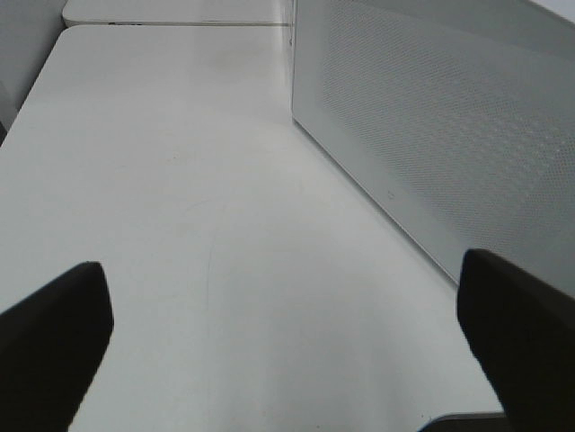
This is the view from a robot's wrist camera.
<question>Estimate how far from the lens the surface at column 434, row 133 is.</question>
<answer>Roughly 13.5 inches.</answer>
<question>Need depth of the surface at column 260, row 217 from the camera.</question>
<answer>The surface at column 260, row 217 sits about 17.5 inches away.</answer>
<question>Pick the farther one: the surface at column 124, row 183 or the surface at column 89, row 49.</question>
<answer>The surface at column 89, row 49 is the more distant one.</answer>
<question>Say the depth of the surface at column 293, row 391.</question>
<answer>It's about 13.3 inches away.</answer>
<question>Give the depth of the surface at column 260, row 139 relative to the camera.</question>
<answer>The camera is 20.4 inches from the surface at column 260, row 139.</answer>
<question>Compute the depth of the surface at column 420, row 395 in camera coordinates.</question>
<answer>Looks like 13.3 inches.</answer>
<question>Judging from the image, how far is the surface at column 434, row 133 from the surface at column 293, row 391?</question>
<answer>~8.8 inches</answer>
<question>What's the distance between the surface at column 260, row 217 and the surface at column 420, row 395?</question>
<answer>Best guess: 8.3 inches.</answer>
